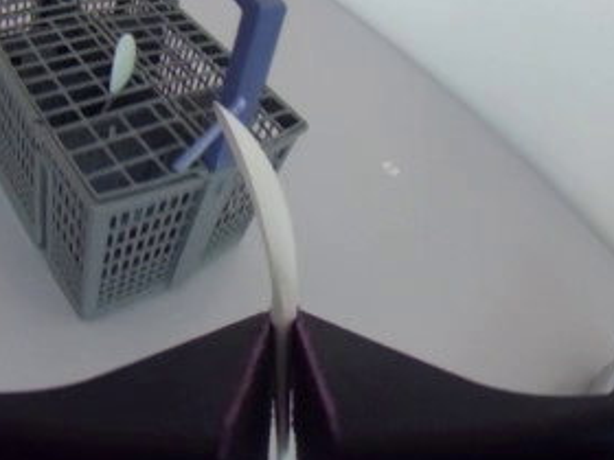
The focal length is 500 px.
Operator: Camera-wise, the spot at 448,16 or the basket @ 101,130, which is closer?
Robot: The basket @ 101,130 is closest.
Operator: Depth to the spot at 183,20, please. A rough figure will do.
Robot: The camera is 329 mm from the spot at 183,20.
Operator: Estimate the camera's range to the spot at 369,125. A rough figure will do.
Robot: 564 mm from the camera.
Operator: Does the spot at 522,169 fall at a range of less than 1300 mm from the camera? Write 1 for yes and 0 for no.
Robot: 1
